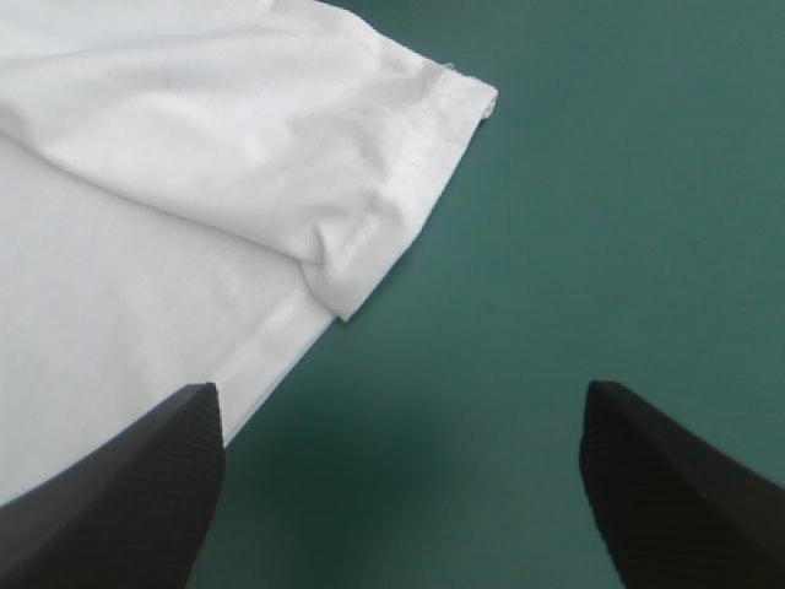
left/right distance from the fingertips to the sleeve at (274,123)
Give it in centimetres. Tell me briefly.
5.1 cm left to line up with the sleeve at (274,123).
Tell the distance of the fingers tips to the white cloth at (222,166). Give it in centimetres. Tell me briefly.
That's about 16.3 cm.
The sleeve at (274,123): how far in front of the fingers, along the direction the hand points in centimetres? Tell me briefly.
About 15.7 cm, forward only.
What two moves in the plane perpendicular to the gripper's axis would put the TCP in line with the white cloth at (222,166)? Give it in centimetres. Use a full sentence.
It's 7.1 cm left and 2.3 cm up in the gripper's frame.
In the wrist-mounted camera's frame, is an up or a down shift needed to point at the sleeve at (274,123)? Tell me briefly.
I'd say up.
